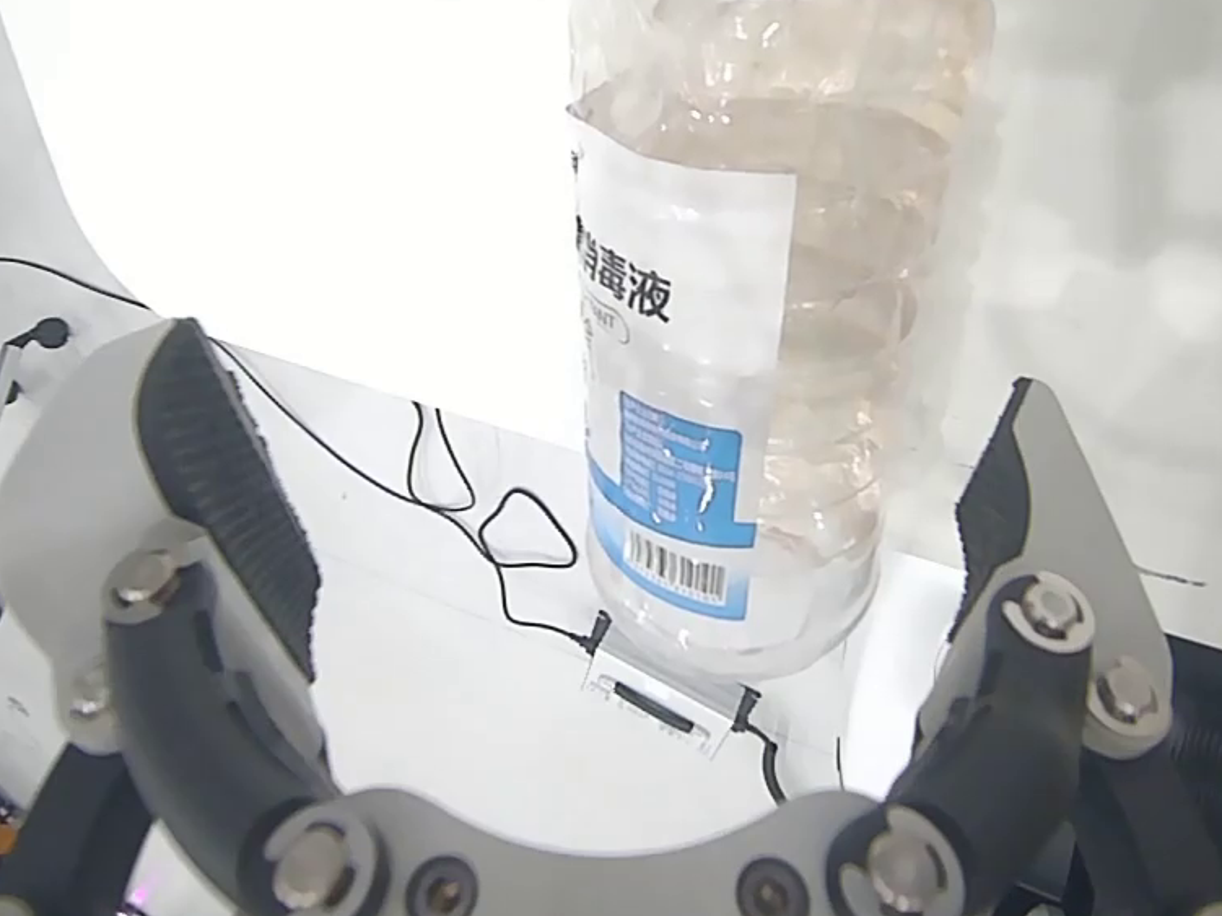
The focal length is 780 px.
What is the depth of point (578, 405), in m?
0.232
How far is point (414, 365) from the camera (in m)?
0.251
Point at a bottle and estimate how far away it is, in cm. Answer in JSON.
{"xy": [776, 44], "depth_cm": 9.6}
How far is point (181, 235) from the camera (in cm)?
26.9
